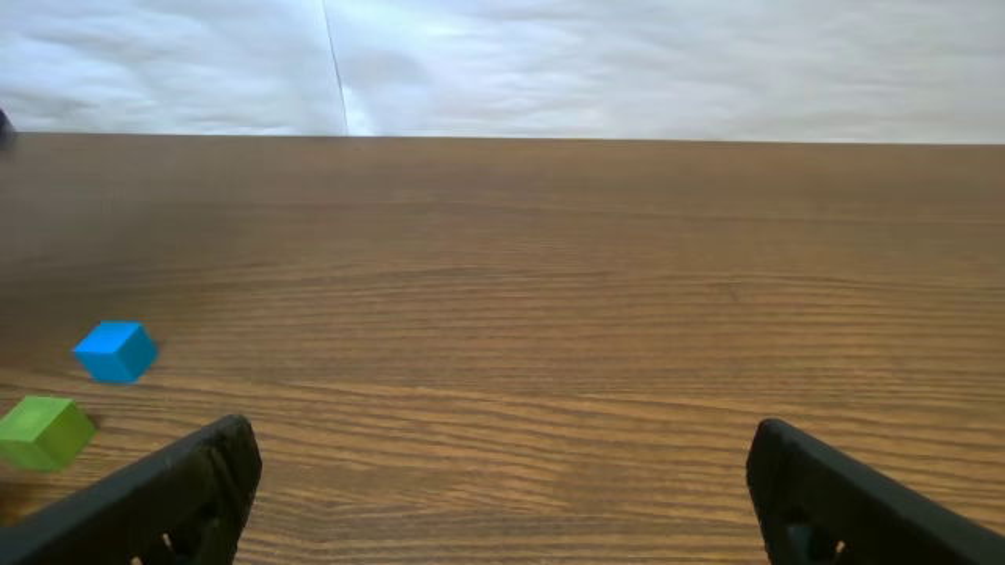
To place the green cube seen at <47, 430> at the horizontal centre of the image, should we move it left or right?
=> Right.
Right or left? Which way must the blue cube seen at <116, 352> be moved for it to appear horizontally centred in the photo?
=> Right.
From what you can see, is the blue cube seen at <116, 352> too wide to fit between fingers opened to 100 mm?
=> No.
